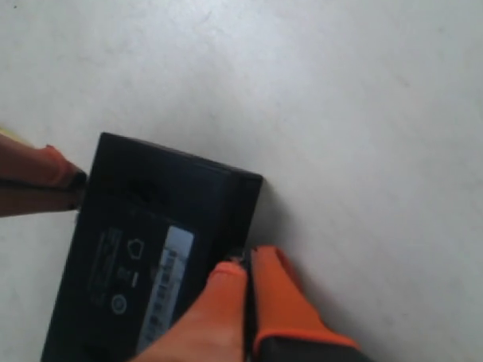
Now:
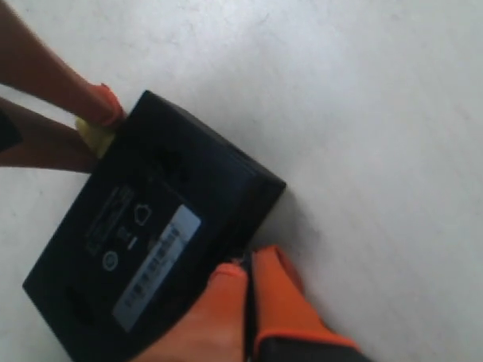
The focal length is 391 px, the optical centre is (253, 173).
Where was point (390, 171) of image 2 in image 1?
[342, 145]
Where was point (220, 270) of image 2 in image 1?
on the gripper
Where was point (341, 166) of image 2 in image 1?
[298, 147]
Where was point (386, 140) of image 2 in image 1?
[335, 116]
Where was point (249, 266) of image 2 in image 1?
on the gripper
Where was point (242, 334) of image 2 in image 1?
on the gripper
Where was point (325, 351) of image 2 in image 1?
on the gripper
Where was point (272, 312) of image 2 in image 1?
on the gripper
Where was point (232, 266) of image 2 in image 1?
on the gripper
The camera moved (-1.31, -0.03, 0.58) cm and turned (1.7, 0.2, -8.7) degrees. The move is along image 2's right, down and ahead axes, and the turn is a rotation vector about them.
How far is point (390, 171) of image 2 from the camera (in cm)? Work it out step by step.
Same point in image 1: (342, 145)
Lens distortion: small
Corrected for the turn = (342, 145) rotated by (-1.7, -0.2, 8.7) degrees = (343, 170)
Parallax in x = 343 − 390 = -47 px
Pixels from centre = 343 − 253 = 90 px
Depth = (focal length × move right − pixels from centre × move ahead) / parallax = (391 × (-1.31) − 90 × 0.58) / (-47) = (-512.21 − 52.2) / (-47) = -564.41 / (-47) = 12.0 cm
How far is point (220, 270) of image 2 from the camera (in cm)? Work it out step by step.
Same point in image 1: it moves with the camera, so can't triangulate
Depth ≈ 10.0 cm
